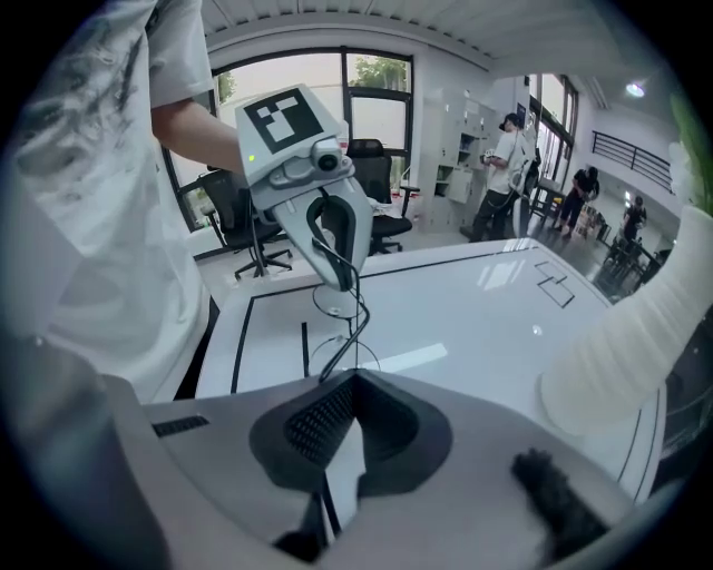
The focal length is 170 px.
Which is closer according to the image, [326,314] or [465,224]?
[326,314]

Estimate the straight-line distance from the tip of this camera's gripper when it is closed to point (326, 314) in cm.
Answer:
10.7

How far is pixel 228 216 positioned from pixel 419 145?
2477mm

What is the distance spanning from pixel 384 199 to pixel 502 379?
5.653 feet

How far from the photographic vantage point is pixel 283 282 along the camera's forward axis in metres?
0.256

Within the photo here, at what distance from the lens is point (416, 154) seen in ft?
6.373

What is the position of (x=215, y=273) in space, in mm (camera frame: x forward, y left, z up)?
(1665, 1753, 167)

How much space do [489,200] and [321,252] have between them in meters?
2.018

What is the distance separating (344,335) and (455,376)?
4.86 inches

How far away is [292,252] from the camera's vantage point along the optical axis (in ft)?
6.376

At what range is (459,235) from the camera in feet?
7.456

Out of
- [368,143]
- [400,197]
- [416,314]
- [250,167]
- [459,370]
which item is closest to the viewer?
[250,167]

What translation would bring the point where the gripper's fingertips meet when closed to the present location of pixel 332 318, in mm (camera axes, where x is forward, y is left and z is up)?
(95, 26, 14)

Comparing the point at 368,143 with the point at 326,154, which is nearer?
the point at 326,154

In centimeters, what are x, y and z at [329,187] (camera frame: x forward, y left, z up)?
(15.6, 3.1, 10.3)

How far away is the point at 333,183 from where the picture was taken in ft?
0.516

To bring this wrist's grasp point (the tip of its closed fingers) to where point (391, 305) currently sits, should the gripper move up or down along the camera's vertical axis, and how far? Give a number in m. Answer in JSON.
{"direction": "up", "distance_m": 0.029}

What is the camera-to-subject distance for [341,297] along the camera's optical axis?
22.7 cm

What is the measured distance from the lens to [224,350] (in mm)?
163

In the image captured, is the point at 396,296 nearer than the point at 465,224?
Yes

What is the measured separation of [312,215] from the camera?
0.154m

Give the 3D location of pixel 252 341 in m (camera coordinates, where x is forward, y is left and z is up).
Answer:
(0.175, 0.128, -0.065)

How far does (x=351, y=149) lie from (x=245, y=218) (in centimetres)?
117.2

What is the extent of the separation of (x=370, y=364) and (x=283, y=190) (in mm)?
190

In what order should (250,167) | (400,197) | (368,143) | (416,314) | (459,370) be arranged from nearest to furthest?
(250,167) < (459,370) < (416,314) < (368,143) < (400,197)

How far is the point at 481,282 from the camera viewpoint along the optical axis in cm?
24.3

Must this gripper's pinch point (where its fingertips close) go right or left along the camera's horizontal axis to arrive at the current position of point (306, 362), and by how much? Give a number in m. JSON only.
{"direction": "left", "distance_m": 0.047}
